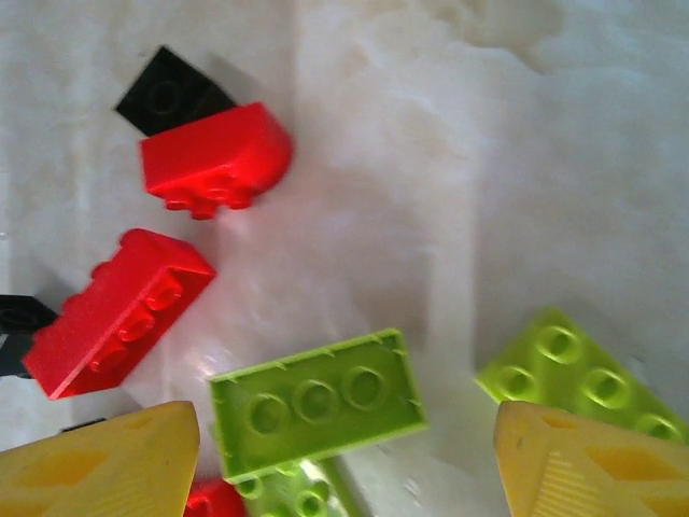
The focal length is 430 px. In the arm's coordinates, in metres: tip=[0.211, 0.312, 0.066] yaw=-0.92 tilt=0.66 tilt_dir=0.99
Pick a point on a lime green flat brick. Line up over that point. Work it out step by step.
Lime green flat brick: at (318, 404)
Spot straight below the gripper: (379, 396)
Gap right in the picture ≈ -0.020 m
Gap up in the picture ≈ -0.003 m
Picture right, in the arm's axes = (cos(yaw), sin(yaw)) = (cos(-0.92), sin(-0.92)) = (0.606, -0.796)
Picture up, in the arm's axes = (-sin(yaw), cos(yaw)) = (0.796, 0.606)
Move = gap right × picture right + gap up × picture up = -0.020 × (0.606, -0.796) + (-0.003) × (0.796, 0.606) = (-0.015, 0.014) m
Target = tip + move = (0.211, 0.312) + (-0.015, 0.014) = (0.196, 0.326) m
Length of the move = √((-0.015)² + 0.014²) = 0.021 m
Lined up before the move (within 0.02 m)? 0.021 ≥ 0.02, so no
